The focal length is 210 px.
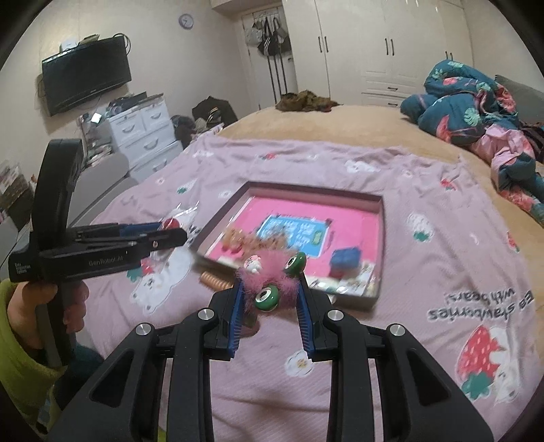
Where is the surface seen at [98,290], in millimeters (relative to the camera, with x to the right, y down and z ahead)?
(-364, 143, 315)

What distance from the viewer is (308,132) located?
2.852ft

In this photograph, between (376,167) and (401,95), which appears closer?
(376,167)

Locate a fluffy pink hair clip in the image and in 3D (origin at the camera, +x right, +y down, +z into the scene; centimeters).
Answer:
[272, 275], at (0.1, 2.6, 10.0)

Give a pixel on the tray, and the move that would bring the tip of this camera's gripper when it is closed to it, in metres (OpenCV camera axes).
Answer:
[316,190], offset (0.096, -0.104, 0.297)

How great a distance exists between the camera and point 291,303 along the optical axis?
0.320 ft

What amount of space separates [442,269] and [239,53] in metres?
3.716

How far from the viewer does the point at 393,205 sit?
0.383 metres

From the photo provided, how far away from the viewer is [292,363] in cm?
20.7

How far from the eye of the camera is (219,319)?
0.075 m

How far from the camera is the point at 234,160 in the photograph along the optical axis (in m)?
0.663

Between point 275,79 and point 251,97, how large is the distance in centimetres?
54.3

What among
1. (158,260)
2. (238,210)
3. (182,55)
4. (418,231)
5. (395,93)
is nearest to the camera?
(158,260)

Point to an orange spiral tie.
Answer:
(213, 281)

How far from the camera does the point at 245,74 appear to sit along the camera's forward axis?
2800 millimetres

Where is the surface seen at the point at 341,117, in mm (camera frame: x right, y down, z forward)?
(422, -628, 1070)

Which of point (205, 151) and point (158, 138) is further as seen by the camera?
point (158, 138)

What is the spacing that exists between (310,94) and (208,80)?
164.4 cm

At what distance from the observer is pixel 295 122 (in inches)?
41.16

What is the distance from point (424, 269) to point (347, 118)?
1.067 m
